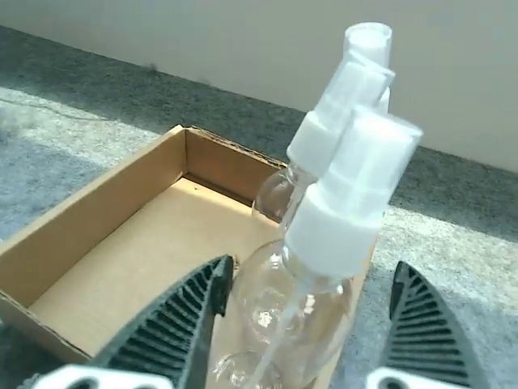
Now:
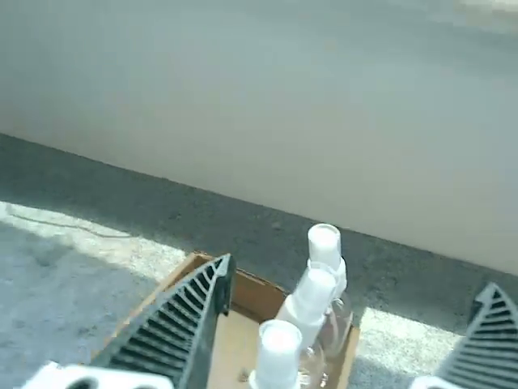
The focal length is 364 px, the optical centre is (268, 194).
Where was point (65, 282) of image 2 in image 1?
[22, 159]
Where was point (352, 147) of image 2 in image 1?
[377, 17]
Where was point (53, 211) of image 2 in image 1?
[13, 90]
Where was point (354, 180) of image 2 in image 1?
hidden
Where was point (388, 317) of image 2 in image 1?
[409, 214]
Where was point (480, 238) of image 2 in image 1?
out of view
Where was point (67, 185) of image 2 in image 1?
[32, 67]
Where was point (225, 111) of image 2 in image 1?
out of view
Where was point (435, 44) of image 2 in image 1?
out of view
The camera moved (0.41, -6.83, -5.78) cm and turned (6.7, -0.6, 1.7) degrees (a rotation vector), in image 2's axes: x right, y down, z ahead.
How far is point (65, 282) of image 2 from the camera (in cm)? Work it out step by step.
Same point in image 1: (22, 159)
Lens distortion: small
Without the rotation = (22, 159) rotated by (-6.7, 0.6, -1.7) degrees = (28, 209)
Shift in y = 209 - 282 = -73 px
Pixels from centre = 209 - 194 = 15 px
Depth = (focal length * move down - pixels from centre * move ahead) / shift = (364 * (-6.83) - 15 * (-5.78)) / (-73) = (-2486.12 - (-86.7)) / (-73) = -2399.42 / (-73) = 32.9 cm
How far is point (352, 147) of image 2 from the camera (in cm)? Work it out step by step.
Same point in image 1: (377, 17)
Lens distortion: small
Without the rotation = (377, 17) rotated by (-6.7, 0.6, -1.7) degrees = (371, 64)
Shift in y = 64 - 147 = -83 px
Pixels from centre = 64 - 194 = -130 px
Depth = (focal length * move down - pixels from centre * move ahead) / shift = (364 * (-6.83) - (-130) * (-5.78)) / (-83) = (-2486.12 - 751.4) / (-83) = -3237.52 / (-83) = 39.0 cm
